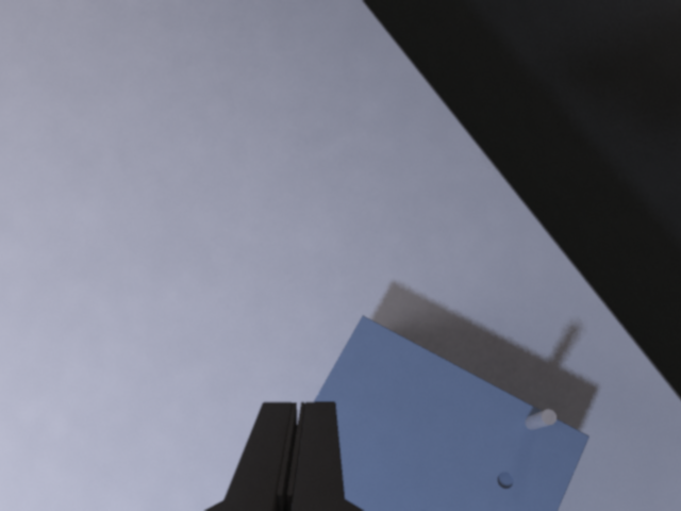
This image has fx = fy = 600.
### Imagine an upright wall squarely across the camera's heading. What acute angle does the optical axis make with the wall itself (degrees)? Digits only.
20

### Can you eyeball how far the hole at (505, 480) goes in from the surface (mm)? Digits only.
3

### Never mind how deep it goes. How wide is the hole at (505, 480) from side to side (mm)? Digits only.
9

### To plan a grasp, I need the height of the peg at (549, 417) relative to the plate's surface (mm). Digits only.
44

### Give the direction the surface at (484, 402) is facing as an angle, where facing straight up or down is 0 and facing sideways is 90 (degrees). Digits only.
0

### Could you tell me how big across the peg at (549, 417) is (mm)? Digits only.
7

